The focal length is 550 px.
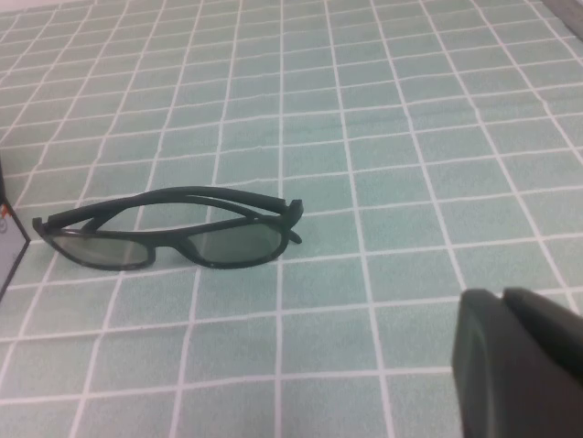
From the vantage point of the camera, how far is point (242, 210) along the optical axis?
14.75 inches

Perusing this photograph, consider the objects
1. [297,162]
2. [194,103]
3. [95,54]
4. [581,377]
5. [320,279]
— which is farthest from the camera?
[95,54]

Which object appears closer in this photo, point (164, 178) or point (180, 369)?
point (180, 369)

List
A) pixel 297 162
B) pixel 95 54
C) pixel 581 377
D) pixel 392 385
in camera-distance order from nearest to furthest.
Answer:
pixel 581 377 < pixel 392 385 < pixel 297 162 < pixel 95 54

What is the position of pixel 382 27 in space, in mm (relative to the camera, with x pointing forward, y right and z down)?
(570, 92, -194)

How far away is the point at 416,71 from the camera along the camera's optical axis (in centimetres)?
48.9

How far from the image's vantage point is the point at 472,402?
10.6 cm

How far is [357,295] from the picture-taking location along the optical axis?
30.7 centimetres

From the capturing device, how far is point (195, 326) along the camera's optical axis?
0.306 metres

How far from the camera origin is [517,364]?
8.4 cm

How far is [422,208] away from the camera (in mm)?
354

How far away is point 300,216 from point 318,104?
0.485 ft

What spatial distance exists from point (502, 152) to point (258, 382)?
0.766 ft

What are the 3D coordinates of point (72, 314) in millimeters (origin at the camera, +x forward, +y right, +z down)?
(326, -128, 56)

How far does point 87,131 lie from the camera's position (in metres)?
0.494

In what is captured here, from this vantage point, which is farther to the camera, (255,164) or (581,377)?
(255,164)

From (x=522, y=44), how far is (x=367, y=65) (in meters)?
0.136

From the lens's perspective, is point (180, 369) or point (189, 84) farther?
point (189, 84)

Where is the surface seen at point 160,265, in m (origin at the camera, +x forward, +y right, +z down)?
(0.348, -0.082, 0.029)

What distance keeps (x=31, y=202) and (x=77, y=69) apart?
0.235 metres

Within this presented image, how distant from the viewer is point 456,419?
24.6cm

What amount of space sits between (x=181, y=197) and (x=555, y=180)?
0.248 meters

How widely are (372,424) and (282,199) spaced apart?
17.3cm
